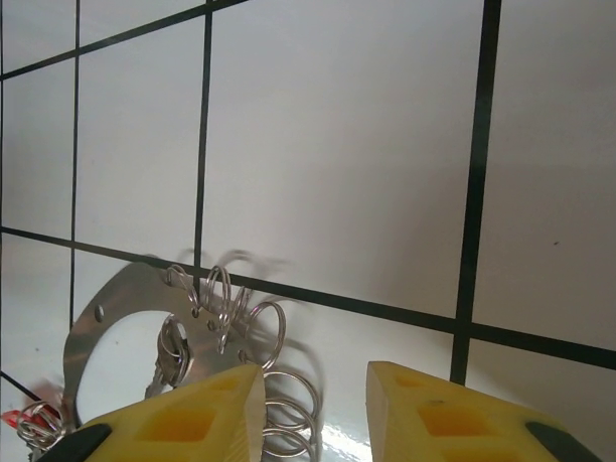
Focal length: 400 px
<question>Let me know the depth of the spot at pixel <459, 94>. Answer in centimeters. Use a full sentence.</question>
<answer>The camera sees the spot at pixel <459, 94> at a depth of 9.9 cm.</answer>
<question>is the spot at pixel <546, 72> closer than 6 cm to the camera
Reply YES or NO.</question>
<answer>NO</answer>
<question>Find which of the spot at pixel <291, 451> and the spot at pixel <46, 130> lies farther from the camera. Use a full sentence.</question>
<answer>Of the pair the spot at pixel <291, 451> and the spot at pixel <46, 130>, the one farther out is the spot at pixel <46, 130>.</answer>
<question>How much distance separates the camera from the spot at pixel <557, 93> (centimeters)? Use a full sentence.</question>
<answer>From the lens, the spot at pixel <557, 93> is about 8.8 cm away.</answer>
